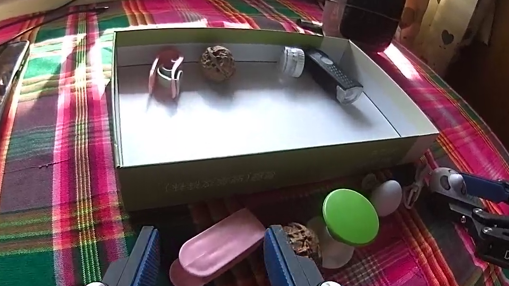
Operator: How wide does the walnut at column 218, row 63 measure (meters)?
Robot: 0.026 m.
Operator: How far into the scene is the walnut at column 218, row 63, counting from the camera (meters)?
Robot: 0.214 m.
